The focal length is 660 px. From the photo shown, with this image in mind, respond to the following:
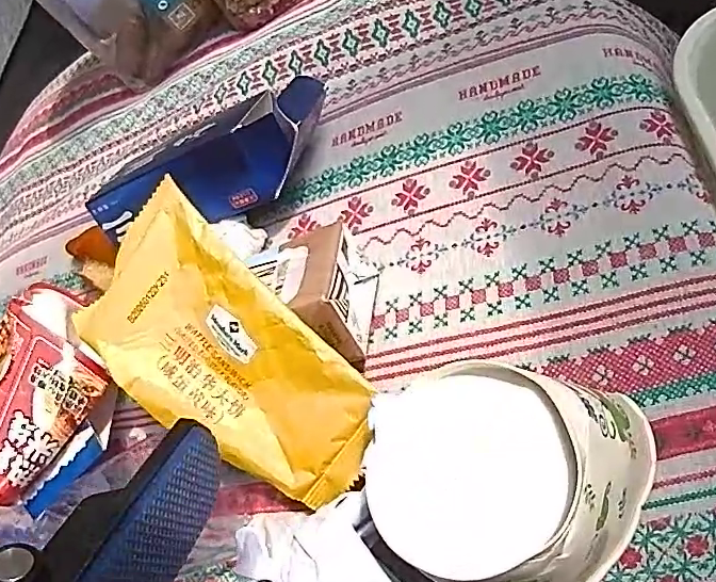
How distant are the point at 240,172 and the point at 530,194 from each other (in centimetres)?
13.0

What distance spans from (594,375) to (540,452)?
0.287 feet

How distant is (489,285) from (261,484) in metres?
0.13

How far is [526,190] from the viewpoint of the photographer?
0.26 m

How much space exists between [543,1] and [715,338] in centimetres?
19.8

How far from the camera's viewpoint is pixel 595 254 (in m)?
0.23

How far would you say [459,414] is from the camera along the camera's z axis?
0.497 feet

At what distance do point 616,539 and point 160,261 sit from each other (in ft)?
0.61

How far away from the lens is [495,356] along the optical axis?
9.33 inches

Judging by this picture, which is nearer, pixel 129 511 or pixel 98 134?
pixel 129 511

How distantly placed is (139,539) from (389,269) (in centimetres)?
20.2

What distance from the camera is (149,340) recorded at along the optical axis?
24.6 cm

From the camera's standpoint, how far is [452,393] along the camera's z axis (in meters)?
0.15

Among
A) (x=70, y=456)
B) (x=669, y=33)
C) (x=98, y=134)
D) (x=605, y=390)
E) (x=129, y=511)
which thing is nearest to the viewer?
(x=129, y=511)

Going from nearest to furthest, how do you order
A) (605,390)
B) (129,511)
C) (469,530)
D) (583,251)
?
(129,511) → (469,530) → (605,390) → (583,251)

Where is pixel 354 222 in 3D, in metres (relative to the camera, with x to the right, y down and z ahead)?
(-0.002, -0.031, 0.302)

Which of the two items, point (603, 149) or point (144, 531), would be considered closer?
point (144, 531)

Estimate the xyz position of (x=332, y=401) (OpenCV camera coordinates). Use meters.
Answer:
(-0.009, 0.038, 0.226)

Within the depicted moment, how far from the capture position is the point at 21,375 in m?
0.27

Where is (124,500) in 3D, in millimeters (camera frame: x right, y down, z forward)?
(-36, 31, 91)

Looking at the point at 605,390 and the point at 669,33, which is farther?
the point at 669,33

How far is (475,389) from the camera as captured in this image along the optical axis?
15.2cm

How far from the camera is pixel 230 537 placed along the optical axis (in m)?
0.27
